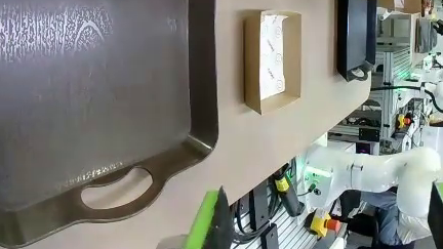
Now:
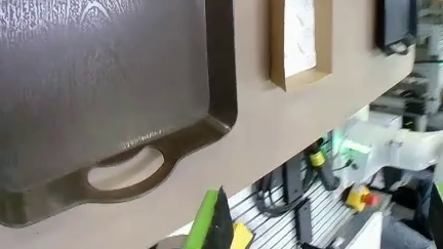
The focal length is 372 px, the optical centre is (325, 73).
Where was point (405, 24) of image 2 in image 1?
[363, 50]
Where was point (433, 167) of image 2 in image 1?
[395, 188]
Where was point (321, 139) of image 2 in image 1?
[286, 165]
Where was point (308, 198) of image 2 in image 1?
[274, 224]
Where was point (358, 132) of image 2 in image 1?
[319, 158]
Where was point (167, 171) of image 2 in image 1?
[157, 190]
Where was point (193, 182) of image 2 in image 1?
[177, 203]
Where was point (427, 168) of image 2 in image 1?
[388, 189]
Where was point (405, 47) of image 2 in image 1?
[364, 73]
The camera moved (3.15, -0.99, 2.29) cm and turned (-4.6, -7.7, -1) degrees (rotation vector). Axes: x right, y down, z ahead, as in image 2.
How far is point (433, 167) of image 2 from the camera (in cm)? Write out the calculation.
Match in image 1: (395, 188)
Lens distortion: too large to triangulate
Estimated depth ≈ 106.6 cm
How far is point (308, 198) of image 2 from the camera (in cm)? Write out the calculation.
Match in image 1: (274, 224)
Lens distortion: too large to triangulate
Estimated depth ≈ 93.5 cm
